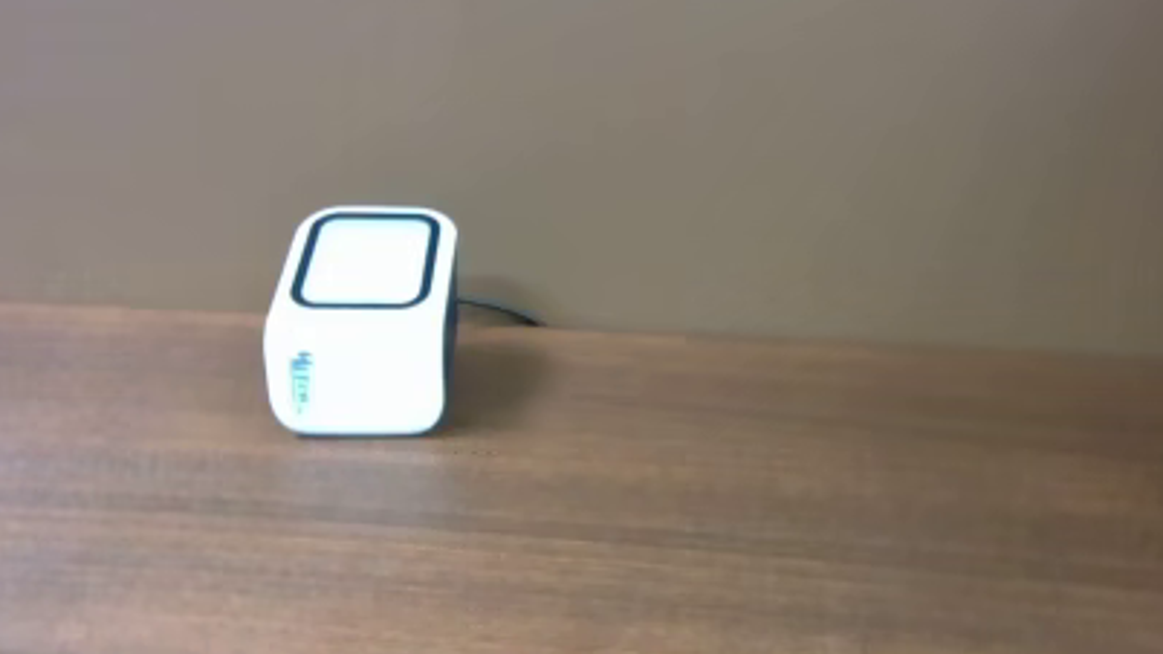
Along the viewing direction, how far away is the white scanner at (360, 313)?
18.9 inches
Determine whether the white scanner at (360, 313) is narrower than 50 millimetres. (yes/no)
no
